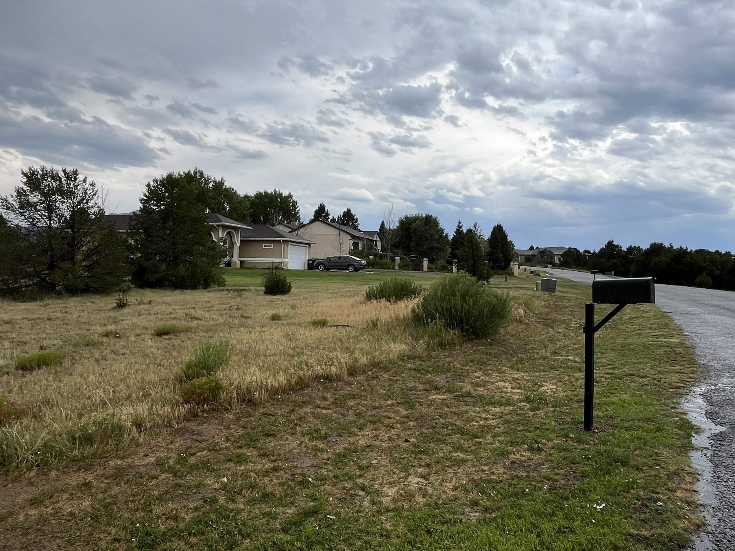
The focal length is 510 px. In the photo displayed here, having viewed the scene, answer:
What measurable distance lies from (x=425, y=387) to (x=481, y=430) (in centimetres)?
168

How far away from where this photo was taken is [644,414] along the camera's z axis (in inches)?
195

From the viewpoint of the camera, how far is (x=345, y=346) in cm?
852

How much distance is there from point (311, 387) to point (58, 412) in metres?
2.63

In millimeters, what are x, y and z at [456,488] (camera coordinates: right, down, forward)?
(596, 1425, 3454)

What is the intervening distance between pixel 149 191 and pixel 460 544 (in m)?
24.6

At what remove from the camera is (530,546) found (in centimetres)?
267

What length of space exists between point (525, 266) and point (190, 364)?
243 ft

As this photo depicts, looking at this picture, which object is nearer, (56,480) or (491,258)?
(56,480)

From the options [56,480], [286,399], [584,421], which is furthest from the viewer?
[286,399]

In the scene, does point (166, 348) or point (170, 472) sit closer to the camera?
point (170, 472)

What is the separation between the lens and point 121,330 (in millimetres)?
11491

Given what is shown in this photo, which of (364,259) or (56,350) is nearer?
(56,350)

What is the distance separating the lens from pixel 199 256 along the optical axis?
2478 centimetres

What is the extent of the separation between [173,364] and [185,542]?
5099 millimetres

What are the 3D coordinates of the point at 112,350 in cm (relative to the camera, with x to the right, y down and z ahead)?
(-457, 133, 928)

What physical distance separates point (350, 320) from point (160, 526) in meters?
8.71

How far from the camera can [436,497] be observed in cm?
332

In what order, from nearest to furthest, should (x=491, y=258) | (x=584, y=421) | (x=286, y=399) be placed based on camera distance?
(x=584, y=421) < (x=286, y=399) < (x=491, y=258)

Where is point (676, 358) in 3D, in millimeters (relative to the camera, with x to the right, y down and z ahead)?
(4713, 1260, 7767)

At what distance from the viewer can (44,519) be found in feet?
10.3

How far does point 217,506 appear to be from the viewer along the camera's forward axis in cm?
324

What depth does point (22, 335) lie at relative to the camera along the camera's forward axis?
11.0 m
